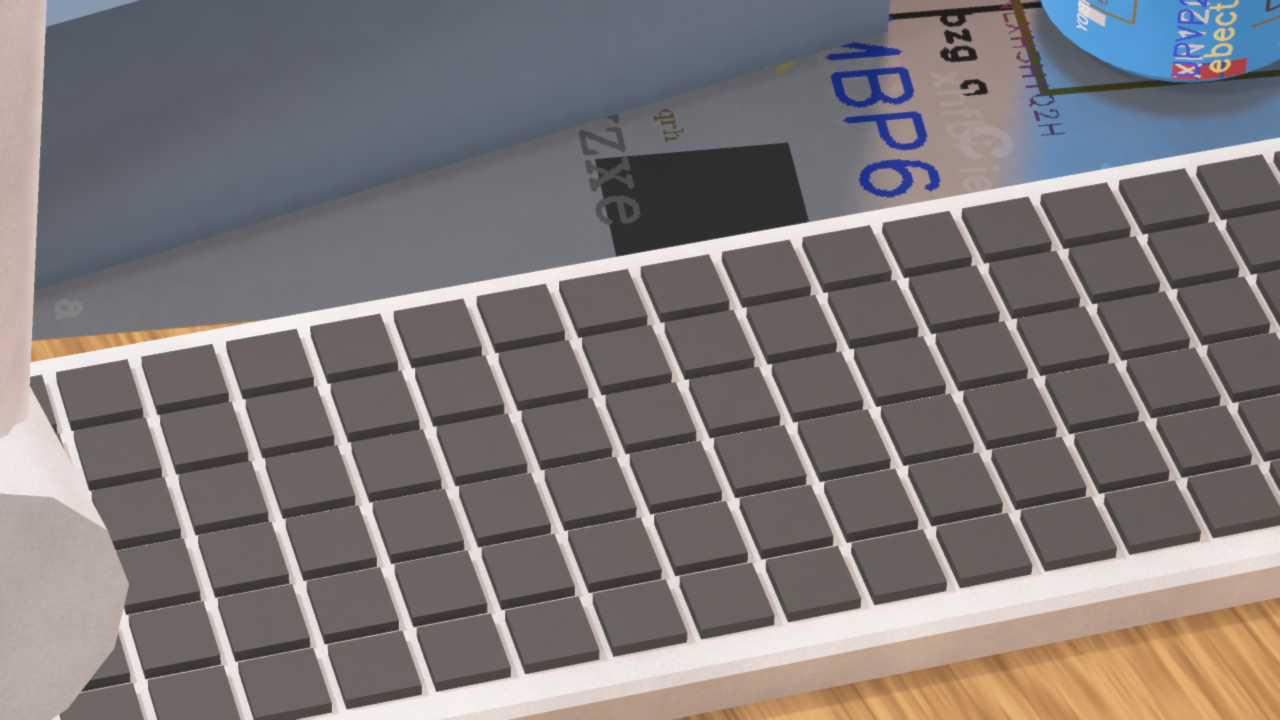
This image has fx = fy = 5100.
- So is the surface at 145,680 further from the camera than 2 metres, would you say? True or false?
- false
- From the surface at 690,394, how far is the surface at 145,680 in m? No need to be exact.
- Best guess: 0.14 metres.
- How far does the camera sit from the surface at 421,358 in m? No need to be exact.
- It's 1.12 metres away.
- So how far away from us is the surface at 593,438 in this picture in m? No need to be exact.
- It's roughly 1.10 metres from the lens.
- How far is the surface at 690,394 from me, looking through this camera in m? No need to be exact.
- It's roughly 1.12 metres from the lens.
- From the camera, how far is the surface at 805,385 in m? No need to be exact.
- Estimated at 1.12 metres.
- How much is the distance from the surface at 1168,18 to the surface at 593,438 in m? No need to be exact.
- Close to 0.19 metres.
